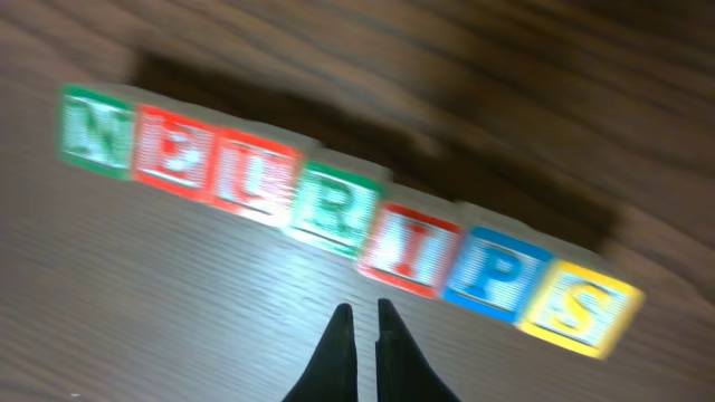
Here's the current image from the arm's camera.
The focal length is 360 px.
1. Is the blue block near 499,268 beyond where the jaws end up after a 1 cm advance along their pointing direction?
yep
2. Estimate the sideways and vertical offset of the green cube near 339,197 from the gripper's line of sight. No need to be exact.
left by 1 cm; up by 2 cm
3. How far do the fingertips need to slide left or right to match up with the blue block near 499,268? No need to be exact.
right by 5 cm
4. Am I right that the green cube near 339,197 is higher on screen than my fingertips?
yep
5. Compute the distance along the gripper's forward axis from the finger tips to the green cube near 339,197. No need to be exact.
around 4 cm
